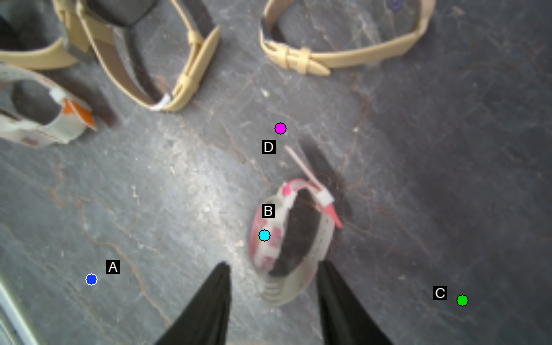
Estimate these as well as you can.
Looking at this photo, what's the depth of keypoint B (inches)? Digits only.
3.5

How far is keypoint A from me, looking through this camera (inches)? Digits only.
5.2

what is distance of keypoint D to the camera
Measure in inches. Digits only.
4.6

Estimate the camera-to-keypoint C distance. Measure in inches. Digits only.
4.6

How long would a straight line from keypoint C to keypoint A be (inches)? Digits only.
9.4

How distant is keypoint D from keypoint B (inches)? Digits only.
2.4

